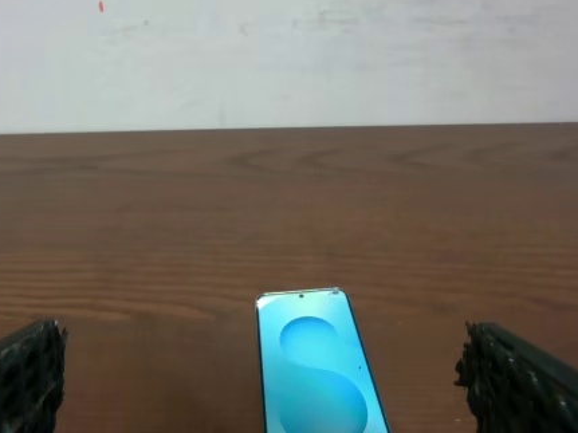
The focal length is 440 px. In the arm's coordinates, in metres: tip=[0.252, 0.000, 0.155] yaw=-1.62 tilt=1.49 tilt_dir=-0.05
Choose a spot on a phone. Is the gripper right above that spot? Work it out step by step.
Phone: pixel (315, 362)
Spot straight below the gripper: below the picture
Error right in the picture ≈ 0.032 m
Error up in the picture ≈ 0.117 m
Picture right, in the arm's axes = (cos(yaw), sin(yaw)) = (cos(-1.62), sin(-1.62)) = (-0.049, -0.999)
Picture up, in the arm's axes = (-sin(yaw), cos(yaw)) = (0.999, -0.049)
Move = error right × picture right + error up × picture up = 0.032 × (-0.049, -0.999) + 0.117 × (0.999, -0.049) = (0.115, -0.038) m
Target = tip + move = (0.252, 0.000) + (0.115, -0.038) = (0.367, -0.038) m
Length of the move = √(0.115² + (-0.038)²) = 0.121 m
Lined up (within 0.02 m)? 0.121 ≥ 0.02, so no
